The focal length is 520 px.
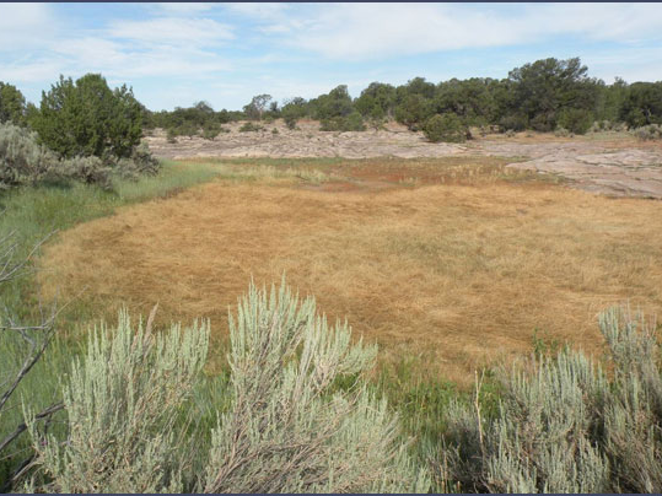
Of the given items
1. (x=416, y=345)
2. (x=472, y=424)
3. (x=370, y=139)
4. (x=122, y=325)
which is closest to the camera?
(x=122, y=325)

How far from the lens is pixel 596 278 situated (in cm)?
758

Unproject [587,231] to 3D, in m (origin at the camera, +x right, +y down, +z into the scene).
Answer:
(5.17, -0.33, 10.37)

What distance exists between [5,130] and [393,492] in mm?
14341

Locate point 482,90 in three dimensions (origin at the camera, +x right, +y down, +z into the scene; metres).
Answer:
(14.51, -15.15, 49.65)

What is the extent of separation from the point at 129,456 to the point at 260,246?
296 inches

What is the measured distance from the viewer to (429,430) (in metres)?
3.58

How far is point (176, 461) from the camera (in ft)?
8.18

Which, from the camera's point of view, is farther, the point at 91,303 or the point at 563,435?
the point at 91,303

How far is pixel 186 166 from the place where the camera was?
20098 mm

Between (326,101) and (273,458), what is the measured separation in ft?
209

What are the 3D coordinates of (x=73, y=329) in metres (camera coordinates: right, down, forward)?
(-2.77, 0.88, 5.67)

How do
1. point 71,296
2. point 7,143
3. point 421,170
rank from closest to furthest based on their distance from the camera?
1. point 71,296
2. point 7,143
3. point 421,170

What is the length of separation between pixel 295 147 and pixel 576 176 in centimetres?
1842

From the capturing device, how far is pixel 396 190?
52.4 ft

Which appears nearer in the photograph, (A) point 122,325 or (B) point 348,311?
(A) point 122,325

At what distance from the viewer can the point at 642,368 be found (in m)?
3.15

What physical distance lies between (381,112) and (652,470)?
54.2 m

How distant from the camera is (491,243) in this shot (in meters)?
9.57

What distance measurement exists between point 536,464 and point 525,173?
18007mm

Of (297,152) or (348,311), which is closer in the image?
(348,311)

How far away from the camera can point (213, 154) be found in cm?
3139

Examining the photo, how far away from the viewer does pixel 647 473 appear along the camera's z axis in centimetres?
250
